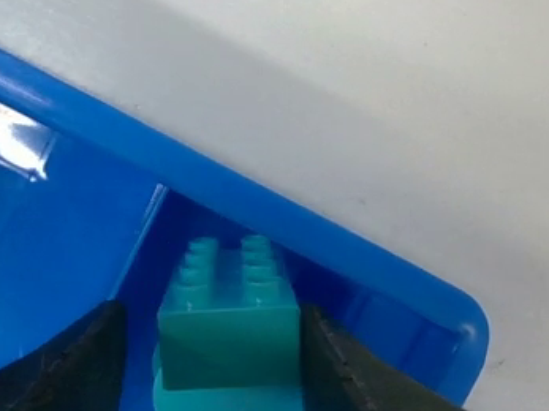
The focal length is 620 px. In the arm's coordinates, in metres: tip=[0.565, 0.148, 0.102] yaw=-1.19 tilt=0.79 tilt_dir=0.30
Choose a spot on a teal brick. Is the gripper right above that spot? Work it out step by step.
Teal brick: pixel (228, 318)
Going straight down, the gripper lands at: (210, 317)
Offset right in the picture ≈ 0.003 m
Offset up in the picture ≈ 0.003 m
Picture right, in the arm's axes = (cos(yaw), sin(yaw)) = (cos(-1.19), sin(-1.19)) = (0.372, -0.928)
Picture up, in the arm's axes = (-sin(yaw), cos(yaw)) = (0.928, 0.372)
Move = offset right · picture right + offset up · picture up = 0.003 · (0.372, -0.928) + 0.003 · (0.928, 0.372) = (0.004, -0.002) m
Goal = tip + move = (0.565, 0.148) + (0.004, -0.002) = (0.569, 0.146) m
Length of the move = √(0.004² + (-0.002)²) = 0.004 m
Lined up (within 0.02 m)? 0.004 < 0.02, so yes
